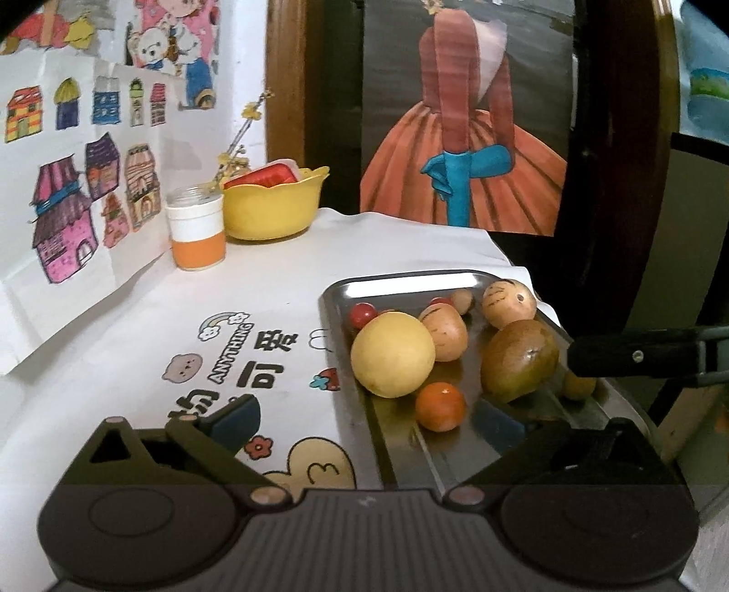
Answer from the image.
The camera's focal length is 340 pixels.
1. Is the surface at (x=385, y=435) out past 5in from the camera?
yes
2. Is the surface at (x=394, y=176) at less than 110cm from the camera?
yes
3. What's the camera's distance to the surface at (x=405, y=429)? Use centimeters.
The surface at (x=405, y=429) lies at roughly 20.6cm from the camera.
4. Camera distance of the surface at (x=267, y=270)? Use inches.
From the lens, the surface at (x=267, y=270) is about 16.6in away.
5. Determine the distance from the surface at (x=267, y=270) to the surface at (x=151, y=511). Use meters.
distance from the surface at (x=267, y=270) to the surface at (x=151, y=511) is roughly 0.398m
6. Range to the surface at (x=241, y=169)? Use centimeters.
Relative to the camera, the surface at (x=241, y=169) sits at a depth of 44.6cm.
